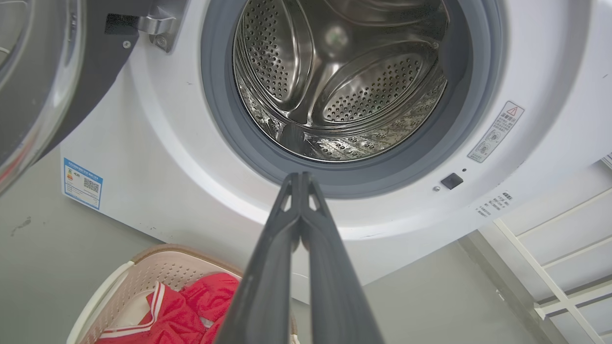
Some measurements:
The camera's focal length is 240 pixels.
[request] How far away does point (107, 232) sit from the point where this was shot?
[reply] 478 millimetres
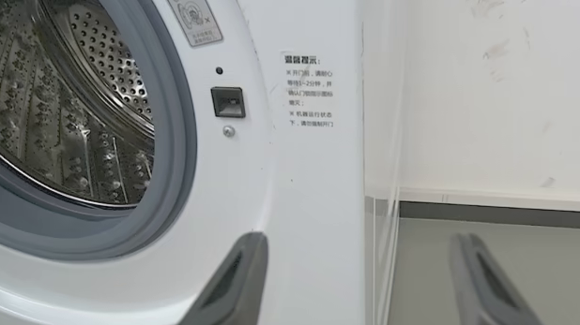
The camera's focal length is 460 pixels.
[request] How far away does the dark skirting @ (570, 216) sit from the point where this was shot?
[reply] 897 millimetres
